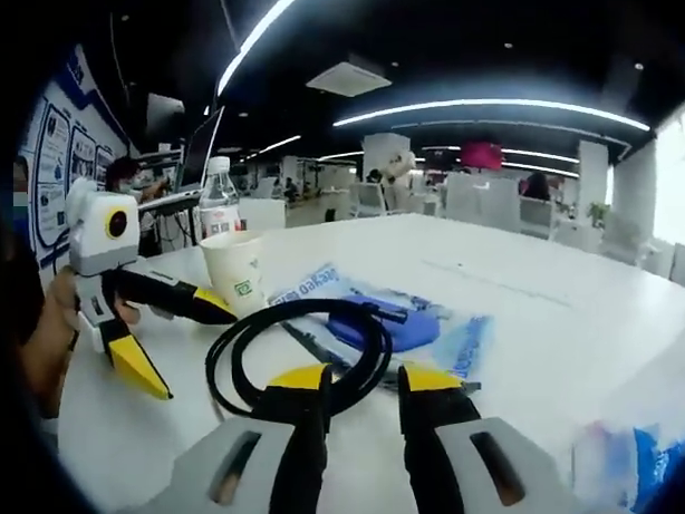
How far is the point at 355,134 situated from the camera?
4.969 m

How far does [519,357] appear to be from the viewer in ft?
0.512

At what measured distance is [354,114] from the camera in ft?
14.333

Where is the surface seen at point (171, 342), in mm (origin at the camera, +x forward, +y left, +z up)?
(185, 179, -86)

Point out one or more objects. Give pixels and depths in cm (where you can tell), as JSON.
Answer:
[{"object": "table", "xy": [562, 291], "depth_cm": 25.9}, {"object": "cable coil", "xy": [317, 307]}, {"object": "blue packet", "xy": [413, 332], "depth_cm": 18.9}, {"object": "blue-and-white wrapper", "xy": [640, 458]}]

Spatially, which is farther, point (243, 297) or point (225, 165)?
point (225, 165)

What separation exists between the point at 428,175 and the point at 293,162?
3.130 m

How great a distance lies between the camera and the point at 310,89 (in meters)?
3.405

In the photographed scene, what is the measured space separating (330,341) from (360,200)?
9.451 ft

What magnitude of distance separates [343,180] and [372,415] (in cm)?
545.6

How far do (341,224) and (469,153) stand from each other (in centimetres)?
293.1

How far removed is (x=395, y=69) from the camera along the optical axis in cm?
258.9

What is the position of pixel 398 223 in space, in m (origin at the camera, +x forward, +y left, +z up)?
(0.814, -0.198, 0.119)

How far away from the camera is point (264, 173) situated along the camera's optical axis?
208.24 inches

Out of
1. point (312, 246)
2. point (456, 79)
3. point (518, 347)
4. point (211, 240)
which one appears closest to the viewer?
point (518, 347)

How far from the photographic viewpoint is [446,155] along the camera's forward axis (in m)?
3.224

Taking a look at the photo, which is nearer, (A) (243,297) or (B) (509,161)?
(A) (243,297)

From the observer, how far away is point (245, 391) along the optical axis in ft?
0.441
